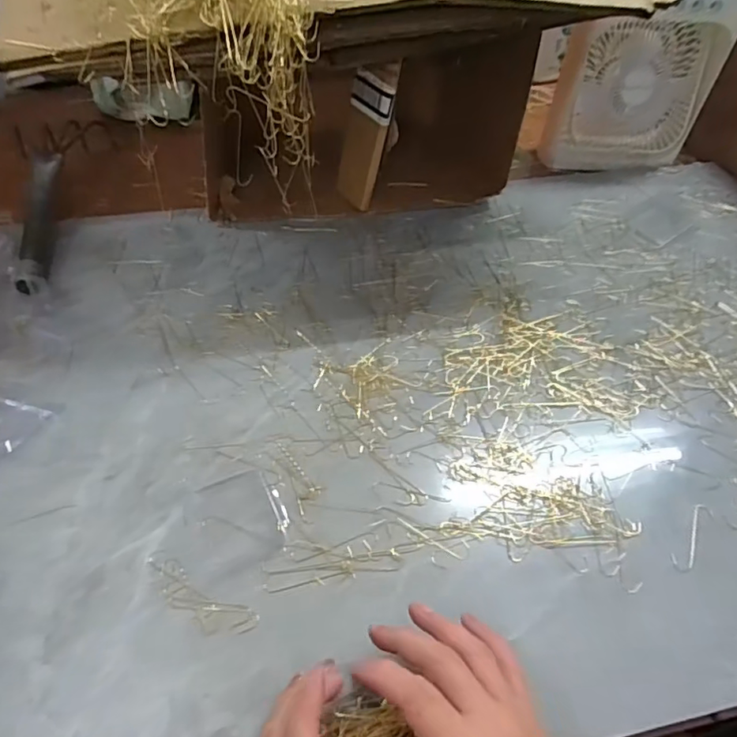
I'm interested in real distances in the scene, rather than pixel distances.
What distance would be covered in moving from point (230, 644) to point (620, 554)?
285 mm

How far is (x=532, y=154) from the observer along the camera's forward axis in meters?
0.841

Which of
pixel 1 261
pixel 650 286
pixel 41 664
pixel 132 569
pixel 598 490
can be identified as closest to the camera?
pixel 41 664

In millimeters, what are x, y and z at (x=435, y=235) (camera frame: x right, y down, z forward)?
(79, -156, 643)

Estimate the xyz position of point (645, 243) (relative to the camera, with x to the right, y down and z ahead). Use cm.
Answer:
(33.5, -15.0, 66.1)

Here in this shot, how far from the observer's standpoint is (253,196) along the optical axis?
67.6 cm

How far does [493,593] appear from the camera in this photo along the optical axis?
0.369 metres

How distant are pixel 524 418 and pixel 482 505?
0.100 meters

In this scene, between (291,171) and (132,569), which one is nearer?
(132,569)

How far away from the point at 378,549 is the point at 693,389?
345 mm

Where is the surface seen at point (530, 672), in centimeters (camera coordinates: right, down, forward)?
(10.5, 19.8, 34.3)

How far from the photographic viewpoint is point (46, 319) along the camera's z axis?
513 millimetres

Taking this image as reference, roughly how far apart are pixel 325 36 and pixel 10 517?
0.438m

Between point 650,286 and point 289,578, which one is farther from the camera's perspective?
point 650,286

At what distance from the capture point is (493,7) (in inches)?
16.75

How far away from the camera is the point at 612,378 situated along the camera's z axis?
0.509 m

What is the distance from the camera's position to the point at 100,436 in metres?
0.443

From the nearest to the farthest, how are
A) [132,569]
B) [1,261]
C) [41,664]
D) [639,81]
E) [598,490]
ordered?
[41,664] < [132,569] < [598,490] < [1,261] < [639,81]

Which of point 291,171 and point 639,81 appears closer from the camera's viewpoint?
point 291,171

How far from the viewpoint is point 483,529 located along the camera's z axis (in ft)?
1.313

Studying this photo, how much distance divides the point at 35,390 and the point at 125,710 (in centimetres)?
28.0

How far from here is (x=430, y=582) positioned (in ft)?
1.215

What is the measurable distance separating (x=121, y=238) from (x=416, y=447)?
0.416 metres
